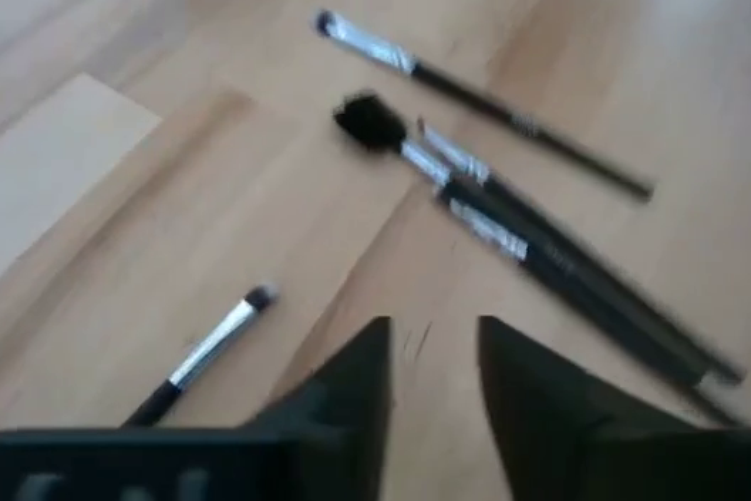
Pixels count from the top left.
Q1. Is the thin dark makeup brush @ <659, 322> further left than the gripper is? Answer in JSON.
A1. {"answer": false}

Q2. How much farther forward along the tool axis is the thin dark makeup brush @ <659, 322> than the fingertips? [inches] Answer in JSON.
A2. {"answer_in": 1.8}

